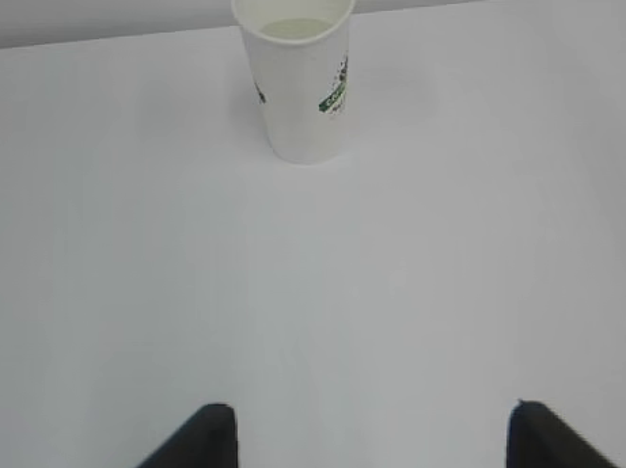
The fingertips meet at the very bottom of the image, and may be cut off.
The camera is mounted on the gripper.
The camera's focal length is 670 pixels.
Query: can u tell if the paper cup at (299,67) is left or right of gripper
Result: Left.
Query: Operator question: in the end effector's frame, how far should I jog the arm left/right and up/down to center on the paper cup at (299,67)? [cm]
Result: Left: 4.3 cm, up: 4.5 cm.
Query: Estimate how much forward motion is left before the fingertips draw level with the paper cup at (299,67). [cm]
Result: 34.3 cm.
